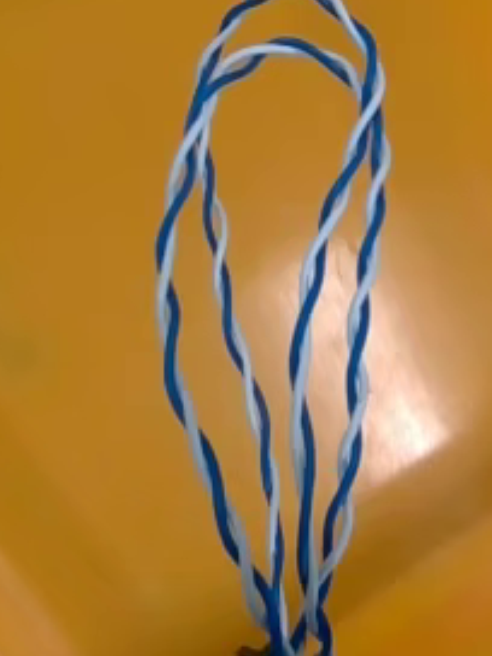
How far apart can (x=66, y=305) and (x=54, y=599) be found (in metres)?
0.10

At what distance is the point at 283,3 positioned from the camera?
289 mm

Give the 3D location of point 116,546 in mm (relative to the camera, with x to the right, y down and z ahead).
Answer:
(-44, 73, 336)

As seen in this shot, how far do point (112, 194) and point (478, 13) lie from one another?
0.13 metres

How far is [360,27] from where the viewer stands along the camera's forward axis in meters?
0.29

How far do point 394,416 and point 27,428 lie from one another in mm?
127

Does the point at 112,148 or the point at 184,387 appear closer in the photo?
the point at 112,148

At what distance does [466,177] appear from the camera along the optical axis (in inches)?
12.69

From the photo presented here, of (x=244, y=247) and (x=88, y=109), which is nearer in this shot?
(x=88, y=109)

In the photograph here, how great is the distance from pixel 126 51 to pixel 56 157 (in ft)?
0.13

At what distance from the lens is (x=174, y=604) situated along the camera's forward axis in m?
0.35

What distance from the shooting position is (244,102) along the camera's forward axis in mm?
296

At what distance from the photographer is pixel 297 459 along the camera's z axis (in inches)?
13.30

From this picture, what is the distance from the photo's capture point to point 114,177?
0.966ft

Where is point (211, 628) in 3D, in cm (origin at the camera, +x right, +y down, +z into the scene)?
(-1.2, 10.7, 35.5)

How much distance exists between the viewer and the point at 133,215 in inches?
11.79

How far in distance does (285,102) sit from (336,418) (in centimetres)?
11.3

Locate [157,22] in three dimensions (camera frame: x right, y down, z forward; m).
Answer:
(-0.027, -0.092, 0.282)

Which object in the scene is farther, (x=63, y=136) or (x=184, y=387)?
(x=184, y=387)

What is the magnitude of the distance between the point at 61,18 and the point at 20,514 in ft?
0.53

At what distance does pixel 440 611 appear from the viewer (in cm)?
35.4
